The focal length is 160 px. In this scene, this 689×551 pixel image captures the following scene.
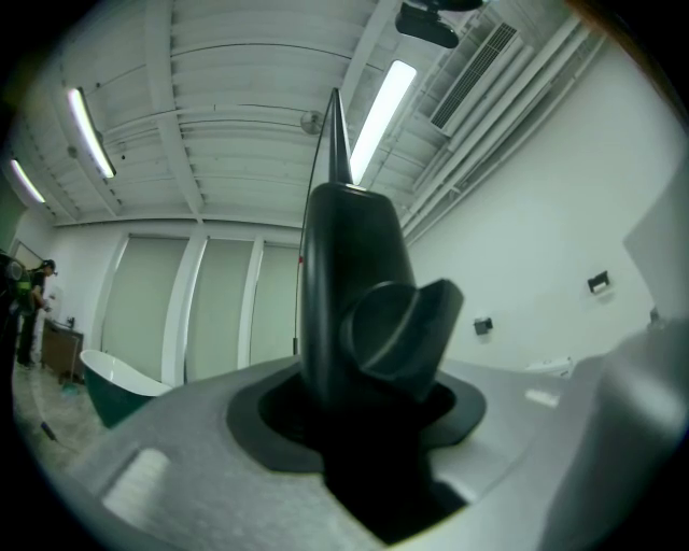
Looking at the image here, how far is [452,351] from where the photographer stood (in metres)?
1.50

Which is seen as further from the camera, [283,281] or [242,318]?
[283,281]

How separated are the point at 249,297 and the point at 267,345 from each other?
0.59 metres

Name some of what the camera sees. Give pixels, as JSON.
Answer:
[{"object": "round black knob", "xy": [393, 323]}]

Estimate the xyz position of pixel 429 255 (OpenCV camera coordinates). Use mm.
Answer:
(1080, -242, 2025)

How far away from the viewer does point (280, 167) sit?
1.45 m

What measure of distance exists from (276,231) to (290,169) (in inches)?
35.64

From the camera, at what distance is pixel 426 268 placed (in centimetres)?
204.0

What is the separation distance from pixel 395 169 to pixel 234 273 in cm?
228.7

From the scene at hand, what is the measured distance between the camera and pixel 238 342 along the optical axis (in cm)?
143.6

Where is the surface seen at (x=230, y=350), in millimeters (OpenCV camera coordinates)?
(-1280, 841, 1449)

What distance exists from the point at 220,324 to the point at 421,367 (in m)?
2.15

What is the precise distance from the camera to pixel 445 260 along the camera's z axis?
176.9cm

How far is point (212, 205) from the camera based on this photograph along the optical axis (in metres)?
1.72

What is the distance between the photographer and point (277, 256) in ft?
6.88

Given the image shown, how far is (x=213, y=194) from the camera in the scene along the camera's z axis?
5.166 feet

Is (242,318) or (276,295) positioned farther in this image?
(276,295)

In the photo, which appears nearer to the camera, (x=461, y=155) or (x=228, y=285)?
(x=461, y=155)
